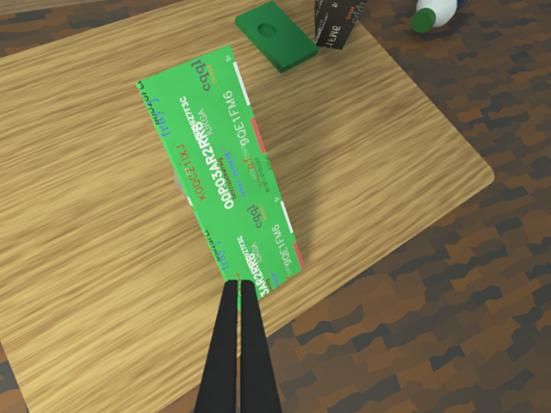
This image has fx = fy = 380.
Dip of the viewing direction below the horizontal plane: 64 deg
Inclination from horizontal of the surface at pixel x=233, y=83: 40 deg
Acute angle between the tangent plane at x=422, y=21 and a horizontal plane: 90 deg
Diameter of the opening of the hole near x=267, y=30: 2.6 cm
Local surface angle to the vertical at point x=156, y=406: 89 deg
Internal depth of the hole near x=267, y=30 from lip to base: 0.6 cm
